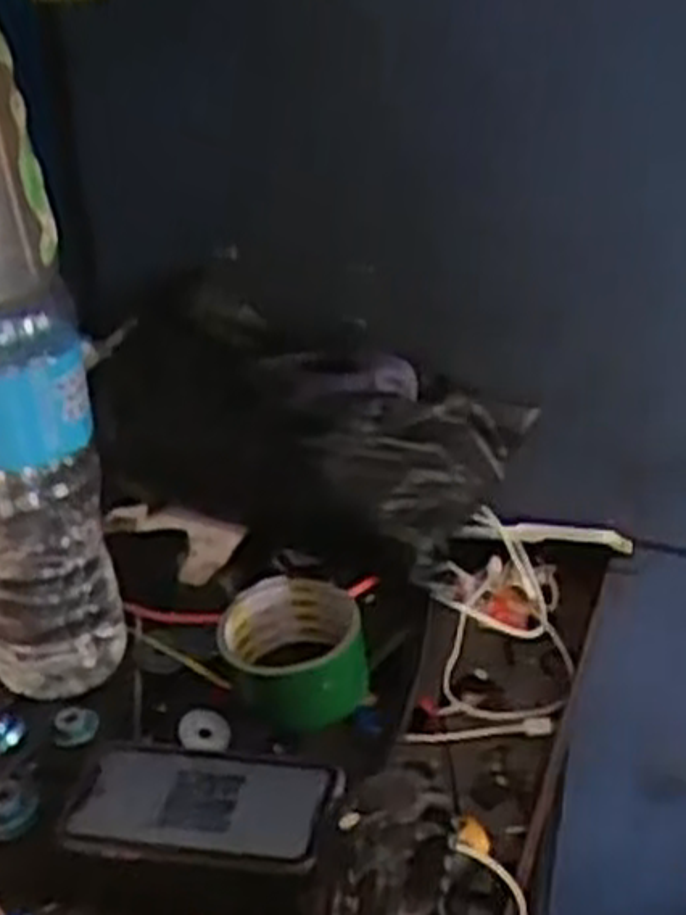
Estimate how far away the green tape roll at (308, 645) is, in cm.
77.4
